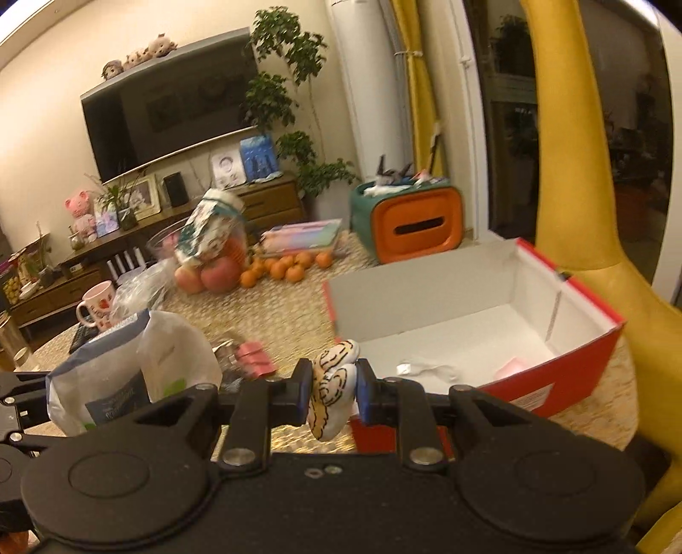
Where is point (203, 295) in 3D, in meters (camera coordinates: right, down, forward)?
(-0.288, 0.008, 0.653)

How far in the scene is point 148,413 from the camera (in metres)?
0.068

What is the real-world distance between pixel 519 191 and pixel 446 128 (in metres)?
0.622

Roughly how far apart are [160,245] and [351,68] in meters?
1.429

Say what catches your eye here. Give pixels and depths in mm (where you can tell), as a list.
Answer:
- mug [97,304]: 567 mm
- little cartoon-face toy [332,385]: 125 mm
- gold patterned table [289,315]: 528 mm
- pink packet [255,361]: 398 mm
- red box [576,362]: 211 mm
- white cable [426,367]

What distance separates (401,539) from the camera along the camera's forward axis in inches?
1.44

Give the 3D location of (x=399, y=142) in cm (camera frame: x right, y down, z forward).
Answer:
(34.4, -80.7, 155.9)

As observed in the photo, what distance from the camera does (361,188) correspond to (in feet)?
1.995

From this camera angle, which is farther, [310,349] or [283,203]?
[283,203]

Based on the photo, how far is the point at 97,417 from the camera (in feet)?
0.389

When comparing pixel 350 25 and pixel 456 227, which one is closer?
pixel 456 227

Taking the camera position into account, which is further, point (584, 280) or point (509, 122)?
point (509, 122)

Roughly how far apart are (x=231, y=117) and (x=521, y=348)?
1.910 metres

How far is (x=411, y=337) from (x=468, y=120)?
4.601 ft

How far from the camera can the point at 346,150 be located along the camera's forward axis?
180.2 cm

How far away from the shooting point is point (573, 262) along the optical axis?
44.6 cm

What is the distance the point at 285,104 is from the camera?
1.540 metres

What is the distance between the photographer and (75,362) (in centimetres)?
11.6
